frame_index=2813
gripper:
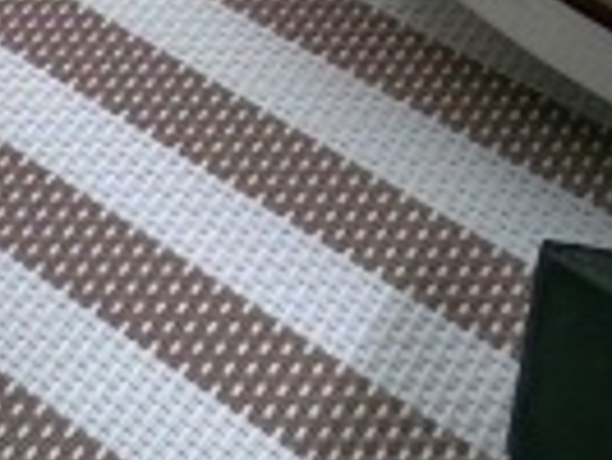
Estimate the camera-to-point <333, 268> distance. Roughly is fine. 0.11 m
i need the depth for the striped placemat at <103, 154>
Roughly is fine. 0.12 m
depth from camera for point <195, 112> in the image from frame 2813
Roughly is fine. 0.12 m
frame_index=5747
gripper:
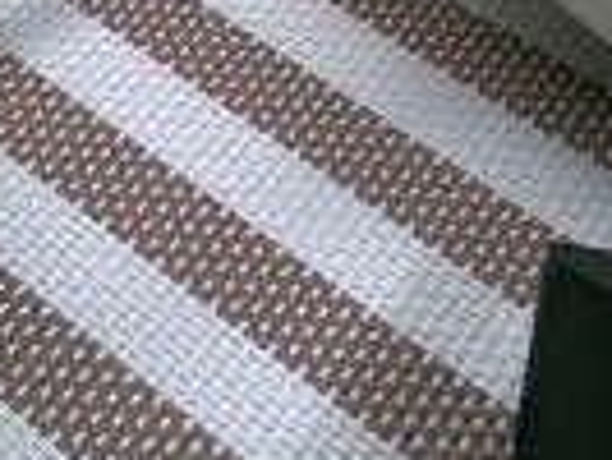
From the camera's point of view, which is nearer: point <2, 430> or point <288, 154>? point <2, 430>
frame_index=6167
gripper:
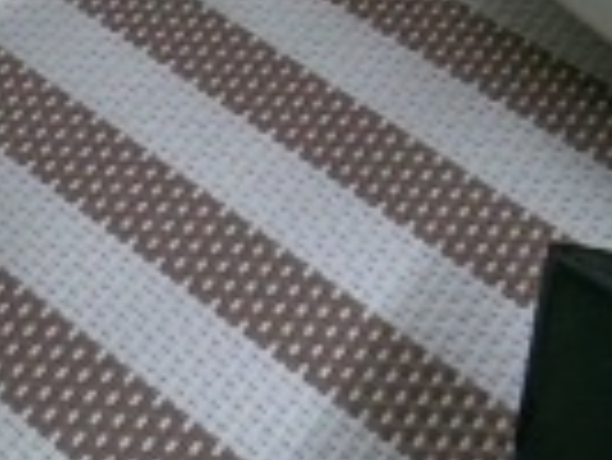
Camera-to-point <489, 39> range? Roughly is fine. 0.14 m
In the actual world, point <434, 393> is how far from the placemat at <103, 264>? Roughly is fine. 0.04 m
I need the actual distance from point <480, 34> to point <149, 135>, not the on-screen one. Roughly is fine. 0.05 m
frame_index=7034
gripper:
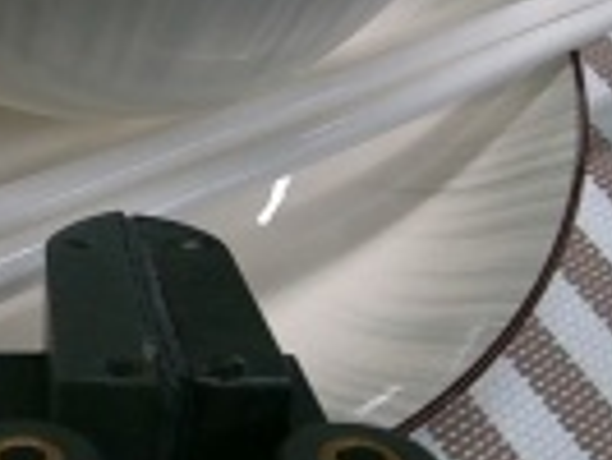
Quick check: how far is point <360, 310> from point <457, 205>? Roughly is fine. 0.03 m
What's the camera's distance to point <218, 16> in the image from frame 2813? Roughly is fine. 0.13 m
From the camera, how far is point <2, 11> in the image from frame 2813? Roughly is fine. 0.12 m
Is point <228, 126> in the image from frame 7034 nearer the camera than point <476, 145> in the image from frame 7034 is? yes
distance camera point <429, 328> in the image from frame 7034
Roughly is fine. 0.16 m
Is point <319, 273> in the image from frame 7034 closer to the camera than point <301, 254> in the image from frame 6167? no
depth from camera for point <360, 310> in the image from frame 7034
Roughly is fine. 0.17 m
